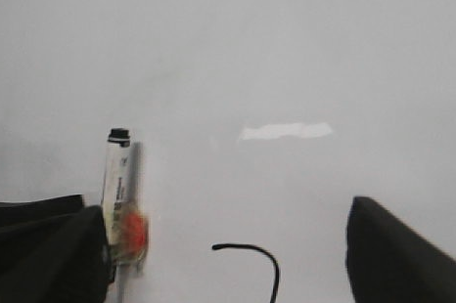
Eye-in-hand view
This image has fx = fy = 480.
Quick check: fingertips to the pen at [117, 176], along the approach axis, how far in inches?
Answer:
~8.1 in
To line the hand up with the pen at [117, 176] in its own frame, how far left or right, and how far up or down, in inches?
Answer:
3.0 in to the left / 3.8 in down
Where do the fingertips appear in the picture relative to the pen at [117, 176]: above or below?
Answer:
below
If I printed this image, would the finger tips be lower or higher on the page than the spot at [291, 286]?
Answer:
higher
